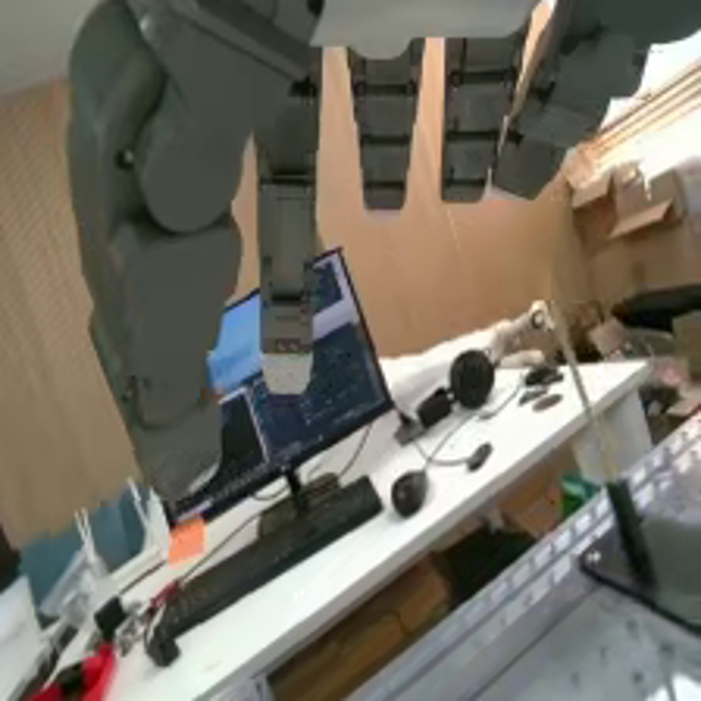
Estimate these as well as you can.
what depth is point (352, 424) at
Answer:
101 cm
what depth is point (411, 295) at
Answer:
277 cm
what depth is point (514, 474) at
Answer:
71 cm
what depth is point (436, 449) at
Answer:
93 cm
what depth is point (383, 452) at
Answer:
108 cm
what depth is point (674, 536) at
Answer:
31 cm
